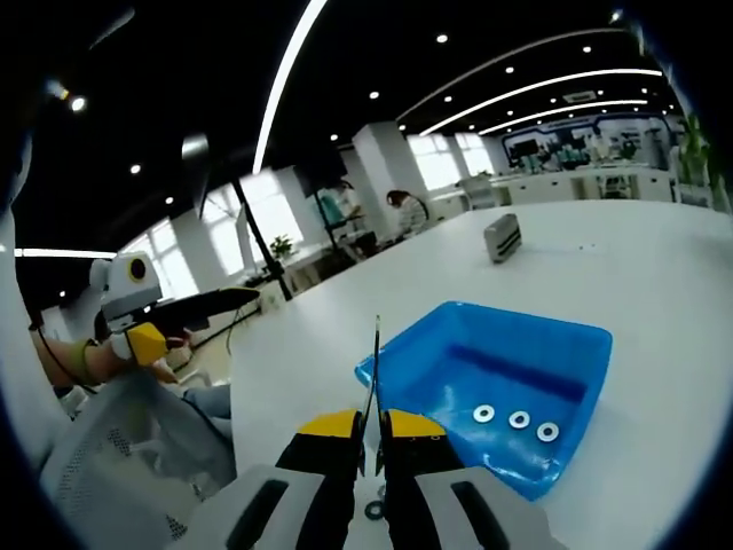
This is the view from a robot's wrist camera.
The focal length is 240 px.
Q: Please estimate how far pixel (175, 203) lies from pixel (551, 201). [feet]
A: 18.0 ft
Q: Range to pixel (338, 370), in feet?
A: 1.0 ft
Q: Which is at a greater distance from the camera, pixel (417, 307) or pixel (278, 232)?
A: pixel (278, 232)
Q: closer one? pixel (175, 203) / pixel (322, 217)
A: pixel (322, 217)
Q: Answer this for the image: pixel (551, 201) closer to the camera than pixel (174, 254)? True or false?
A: true
